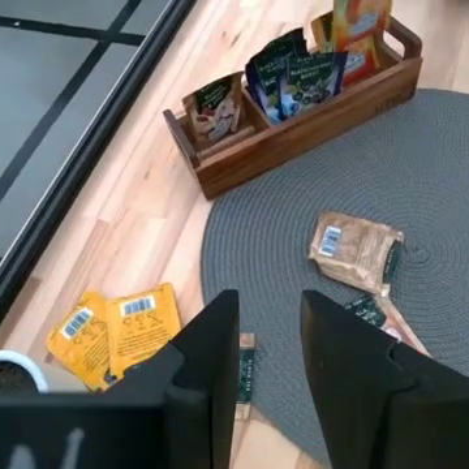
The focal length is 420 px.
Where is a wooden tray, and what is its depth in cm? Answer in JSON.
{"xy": [265, 145], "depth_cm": 39.2}
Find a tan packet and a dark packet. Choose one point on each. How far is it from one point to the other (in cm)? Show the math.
Tan packet: at (355, 245), depth ≈ 36.3 cm
Dark packet: at (312, 76), depth ≈ 37.3 cm
Offset across the image ≈ 15.4 cm
Depth offset = 37.3 - 36.3 = 1.0 cm
Total distance = √(offset across the image² + depth offset²) = √(15.4² + 1.0²) = 15.4 cm
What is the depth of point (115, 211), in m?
0.43
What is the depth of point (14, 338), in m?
0.39
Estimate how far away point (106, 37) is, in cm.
196.2
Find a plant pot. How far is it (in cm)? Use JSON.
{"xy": [16, 373], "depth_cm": 29.9}
